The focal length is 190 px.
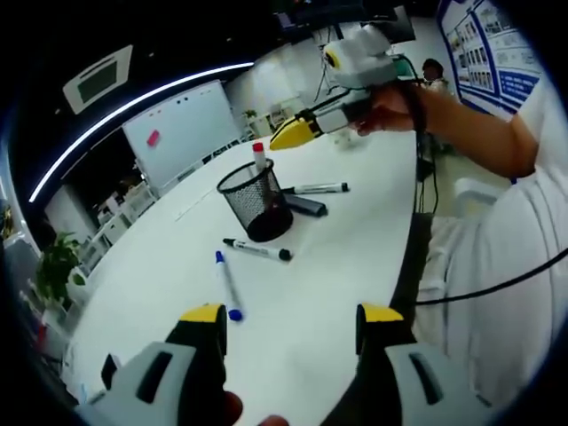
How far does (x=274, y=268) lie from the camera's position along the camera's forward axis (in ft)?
0.76

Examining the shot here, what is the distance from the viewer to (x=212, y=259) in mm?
289

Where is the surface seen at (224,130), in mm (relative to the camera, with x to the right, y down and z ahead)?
(-559, -717, 1388)

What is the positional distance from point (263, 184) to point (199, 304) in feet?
0.63

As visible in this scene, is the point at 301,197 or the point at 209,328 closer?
the point at 209,328

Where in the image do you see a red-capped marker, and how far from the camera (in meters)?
(259,156), 0.223 meters

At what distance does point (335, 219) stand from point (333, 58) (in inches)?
8.62

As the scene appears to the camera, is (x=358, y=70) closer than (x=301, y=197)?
Yes

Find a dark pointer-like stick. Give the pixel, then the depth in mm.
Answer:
(304, 206), 295 mm

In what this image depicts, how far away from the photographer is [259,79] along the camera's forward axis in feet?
14.55

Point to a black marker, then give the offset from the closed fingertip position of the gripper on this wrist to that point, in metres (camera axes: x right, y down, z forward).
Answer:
[257,250], offset (-0.044, -0.002, 0.131)

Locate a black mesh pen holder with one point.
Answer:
(253, 200)

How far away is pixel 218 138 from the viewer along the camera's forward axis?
136.6cm

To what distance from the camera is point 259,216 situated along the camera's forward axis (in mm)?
254

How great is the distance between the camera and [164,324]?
7.86 inches

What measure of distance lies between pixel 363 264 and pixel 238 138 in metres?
1.59

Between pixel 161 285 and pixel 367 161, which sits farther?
pixel 367 161

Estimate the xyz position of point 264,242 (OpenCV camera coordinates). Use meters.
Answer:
(-0.041, 0.040, 0.278)

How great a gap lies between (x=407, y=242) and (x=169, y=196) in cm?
102.6

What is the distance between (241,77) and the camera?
15.268ft

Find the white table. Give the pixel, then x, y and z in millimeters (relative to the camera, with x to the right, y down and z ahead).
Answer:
[337, 257], at (54, 49, 210)

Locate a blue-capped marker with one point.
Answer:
[224,284]

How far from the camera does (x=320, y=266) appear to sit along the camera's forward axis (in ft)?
0.68
